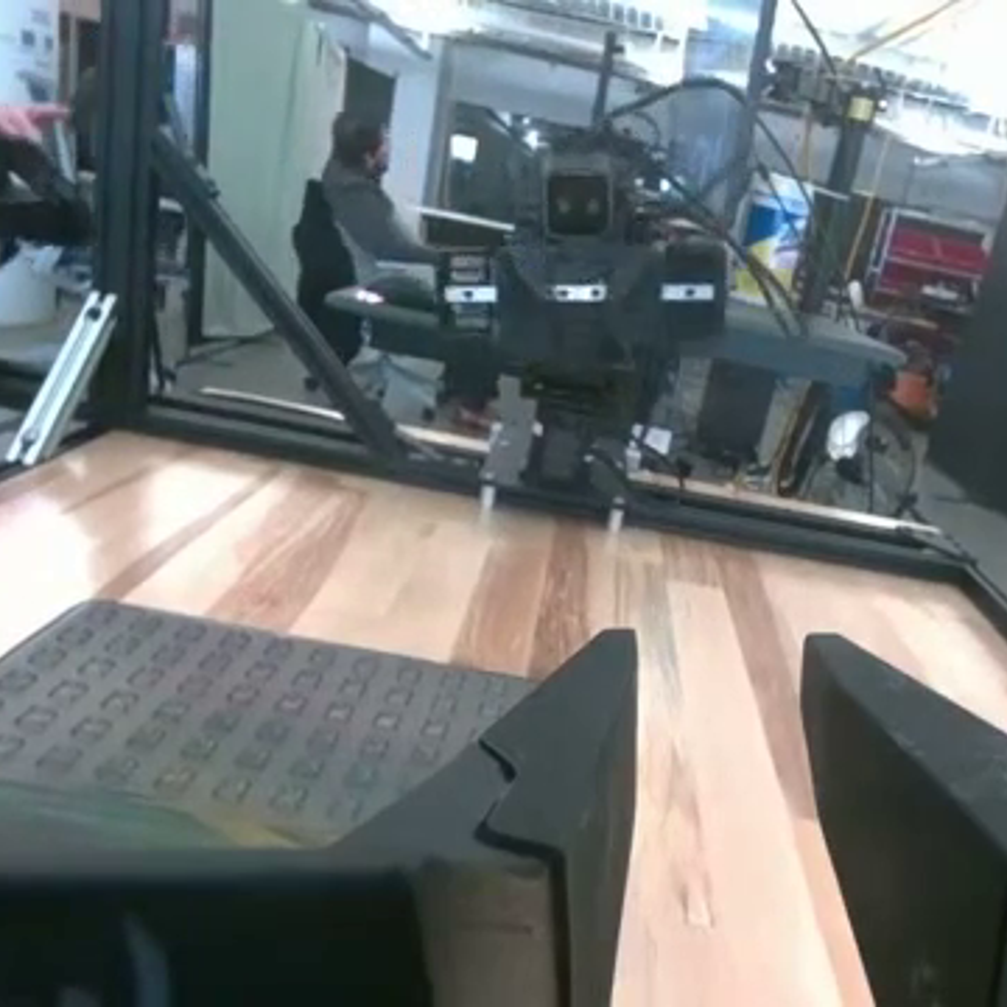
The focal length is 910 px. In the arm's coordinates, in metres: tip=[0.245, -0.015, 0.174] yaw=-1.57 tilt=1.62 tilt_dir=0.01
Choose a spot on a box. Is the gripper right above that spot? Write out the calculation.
Box: at (160, 734)
Spot straight below the gripper: below the image
Gap right in the image ≈ -0.132 m
Gap up in the image ≈ 0.155 m
Image right, in the arm's axes = (cos(yaw), sin(yaw)) = (cos(-1.57), sin(-1.57)) = (0.001, -1.000)
Image up, in the arm's axes = (-sin(yaw), cos(yaw)) = (1.000, 0.001)
Move = gap right · image right + gap up · image up = -0.132 · (0.001, -1.000) + 0.155 · (1.000, 0.001) = (0.155, 0.132) m
New position = tip + move = (0.245, -0.015) + (0.155, 0.132) = (0.400, 0.117) m
Distance to move = √(0.155² + 0.132²) = 0.204 m
Lined up (within 0.02 m)? 0.204 ≥ 0.02, so no
